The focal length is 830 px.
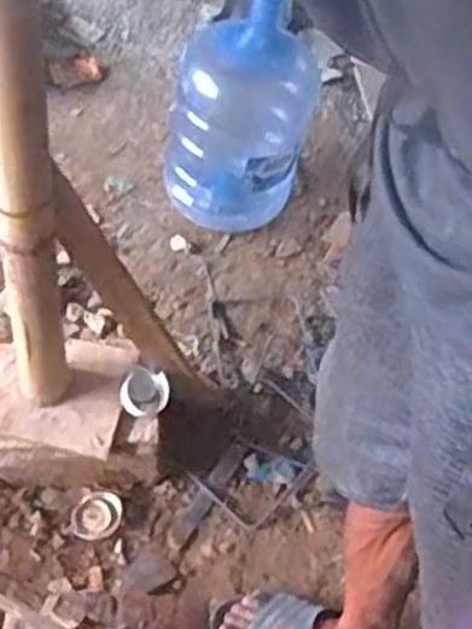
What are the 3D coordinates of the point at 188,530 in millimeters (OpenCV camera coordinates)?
(-77, 351, 1369)

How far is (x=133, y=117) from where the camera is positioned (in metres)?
2.060

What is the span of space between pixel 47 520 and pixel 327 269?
0.821 metres

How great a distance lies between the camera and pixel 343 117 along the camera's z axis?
7.280 feet

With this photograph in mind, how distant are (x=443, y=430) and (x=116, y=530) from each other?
0.859 metres

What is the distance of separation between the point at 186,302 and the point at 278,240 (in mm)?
314

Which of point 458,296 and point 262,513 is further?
point 262,513

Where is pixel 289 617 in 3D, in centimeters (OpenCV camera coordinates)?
(7.9, 45.1, 126.0)

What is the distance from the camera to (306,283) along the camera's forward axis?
5.839 feet

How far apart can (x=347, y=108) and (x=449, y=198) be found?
1.838 meters

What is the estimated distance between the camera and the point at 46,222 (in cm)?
104.3

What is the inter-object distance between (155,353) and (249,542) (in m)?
0.346

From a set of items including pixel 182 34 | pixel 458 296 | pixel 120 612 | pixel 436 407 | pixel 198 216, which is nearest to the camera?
pixel 458 296

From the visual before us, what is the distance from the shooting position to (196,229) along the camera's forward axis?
1821 mm

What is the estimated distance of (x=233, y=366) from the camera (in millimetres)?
1585

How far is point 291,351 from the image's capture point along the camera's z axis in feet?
5.377

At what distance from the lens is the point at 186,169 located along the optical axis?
1.831m

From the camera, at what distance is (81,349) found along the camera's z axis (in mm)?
1306

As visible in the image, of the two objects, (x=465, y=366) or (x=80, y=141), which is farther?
(x=80, y=141)

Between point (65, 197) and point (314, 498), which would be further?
point (314, 498)

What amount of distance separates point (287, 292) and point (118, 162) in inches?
21.47

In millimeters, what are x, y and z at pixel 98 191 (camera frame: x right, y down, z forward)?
(-315, -283, 1879)

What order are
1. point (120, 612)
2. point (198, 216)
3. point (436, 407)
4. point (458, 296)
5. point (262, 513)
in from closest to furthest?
point (458, 296) → point (436, 407) → point (120, 612) → point (262, 513) → point (198, 216)
